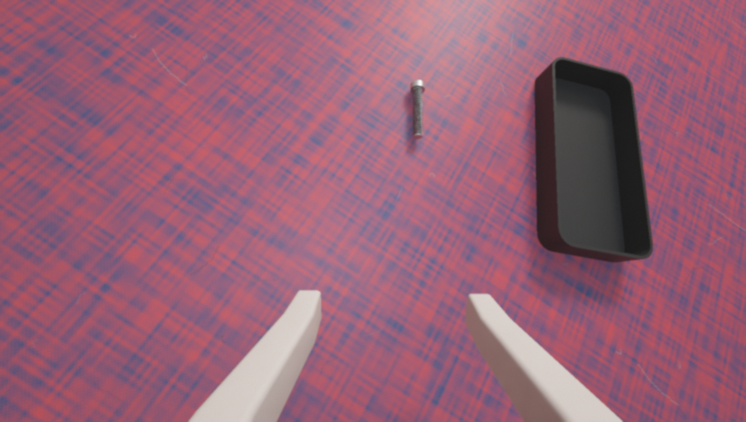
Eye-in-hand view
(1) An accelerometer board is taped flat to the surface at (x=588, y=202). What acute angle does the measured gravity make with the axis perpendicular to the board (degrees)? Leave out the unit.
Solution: 0
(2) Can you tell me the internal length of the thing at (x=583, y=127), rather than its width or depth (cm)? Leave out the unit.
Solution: 12.6
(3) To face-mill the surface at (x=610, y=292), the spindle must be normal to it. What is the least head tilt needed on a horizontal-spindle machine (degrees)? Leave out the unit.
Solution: 90
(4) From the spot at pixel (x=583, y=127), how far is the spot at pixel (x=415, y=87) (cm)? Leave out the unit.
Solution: 12.3
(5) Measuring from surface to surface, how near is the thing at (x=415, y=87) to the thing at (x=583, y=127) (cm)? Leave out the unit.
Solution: 7.9
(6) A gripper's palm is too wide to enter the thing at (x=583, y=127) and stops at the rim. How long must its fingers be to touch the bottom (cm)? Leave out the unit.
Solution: 1.6
